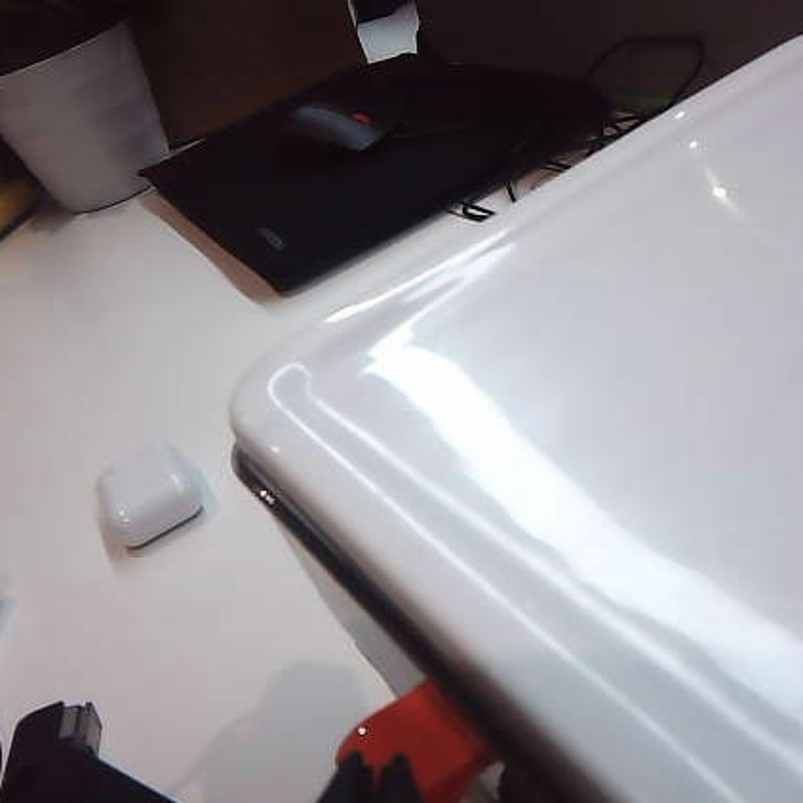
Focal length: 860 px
which of the plant pot @ [75, 113] and the mouse @ [332, 124] does the camera see from farther away
plant pot
The plant pot @ [75, 113] width, in cm? Digits only.
13.0
What is the distance between the mouse @ [332, 124] and the plant pot @ [75, 113], measured point to point, in cm? Digits only.
28.0
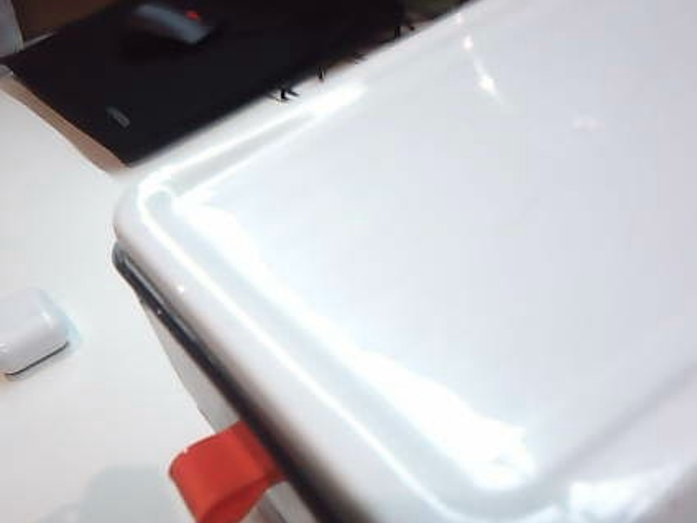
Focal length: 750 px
The mouse @ [158, 27] width, in cm? Digits only.
4.1
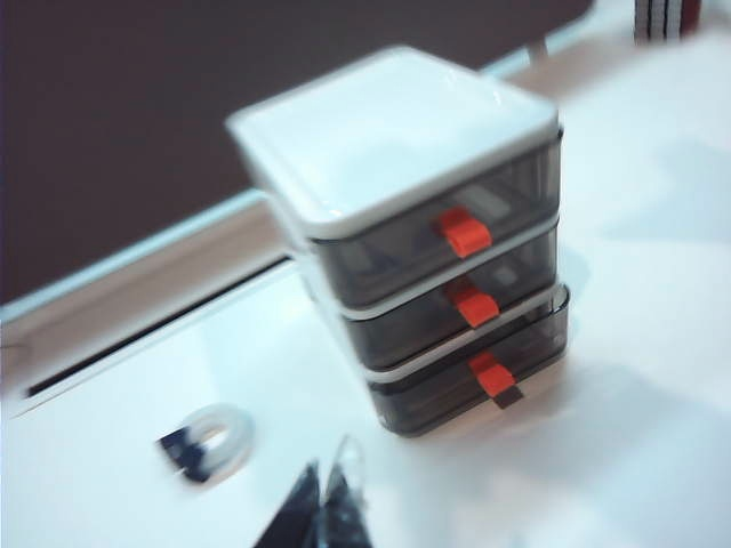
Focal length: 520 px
The red-orange tab handle @ [468, 236] width, in cm? Digits only.
1.7
